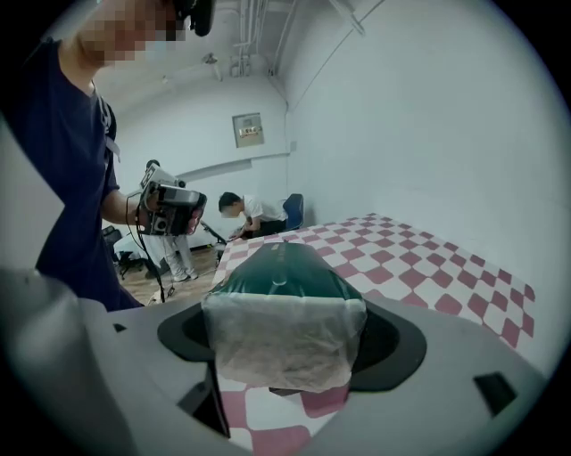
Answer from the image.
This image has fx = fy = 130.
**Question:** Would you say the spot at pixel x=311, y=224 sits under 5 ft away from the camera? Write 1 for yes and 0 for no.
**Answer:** 0

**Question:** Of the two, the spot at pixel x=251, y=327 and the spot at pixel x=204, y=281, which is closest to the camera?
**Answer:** The spot at pixel x=251, y=327

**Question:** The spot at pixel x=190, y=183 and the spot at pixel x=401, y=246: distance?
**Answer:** 9.3 ft

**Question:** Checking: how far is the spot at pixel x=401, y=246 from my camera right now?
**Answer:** 1.5 ft

